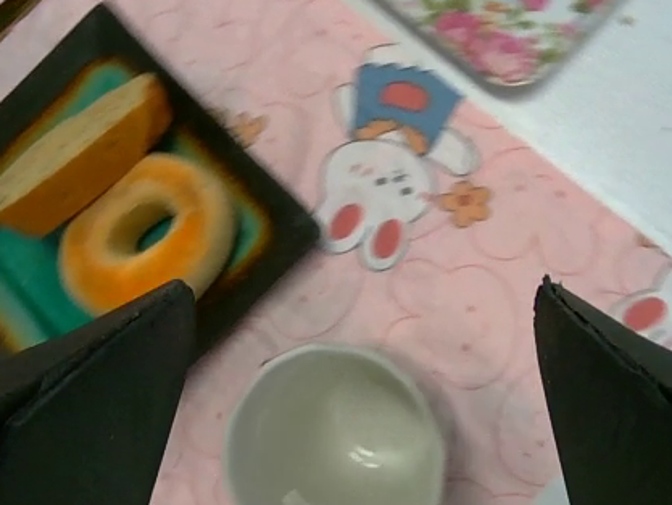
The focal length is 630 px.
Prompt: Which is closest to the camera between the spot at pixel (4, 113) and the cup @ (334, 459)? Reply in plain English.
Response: I'd say the cup @ (334, 459).

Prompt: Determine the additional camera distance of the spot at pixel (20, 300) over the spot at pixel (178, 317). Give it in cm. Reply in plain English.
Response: The spot at pixel (20, 300) is 25.0cm farther back.

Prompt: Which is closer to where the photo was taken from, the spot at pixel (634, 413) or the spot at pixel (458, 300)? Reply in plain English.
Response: Going with the spot at pixel (634, 413).

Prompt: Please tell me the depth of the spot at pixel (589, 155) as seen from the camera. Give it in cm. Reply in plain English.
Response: Estimated at 32.9cm.

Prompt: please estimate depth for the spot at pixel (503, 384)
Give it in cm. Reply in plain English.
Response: The depth is 32.4cm.

